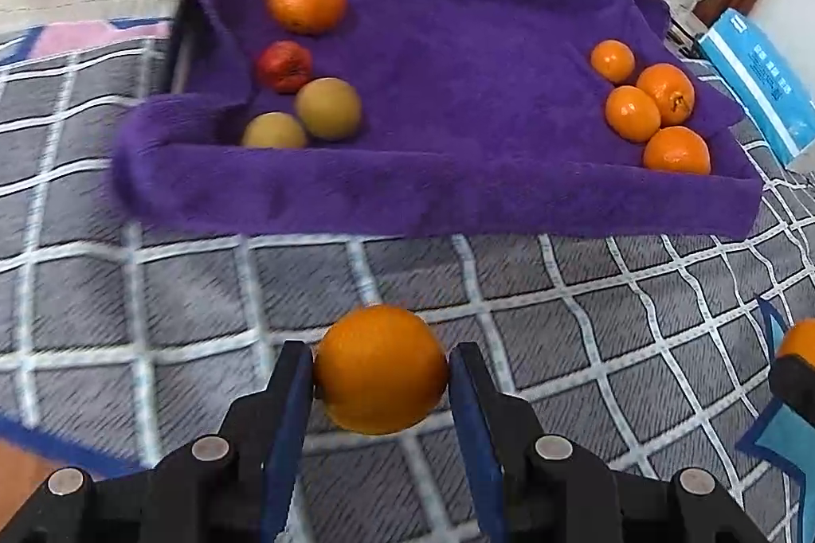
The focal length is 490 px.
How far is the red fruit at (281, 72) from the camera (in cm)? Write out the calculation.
Actual size: about 2.3 cm
Edge pixels: (271, 89), (299, 46)
Size in pixels = sqrt((299 - 271)^2 + (89 - 46)^2) = 51 px
Distance from the camera = focal length * actual size / size in pixels = 490 * 2.3 / 51 = 22.1 cm
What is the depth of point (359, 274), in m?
0.179
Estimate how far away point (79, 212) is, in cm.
15.7
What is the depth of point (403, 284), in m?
0.180
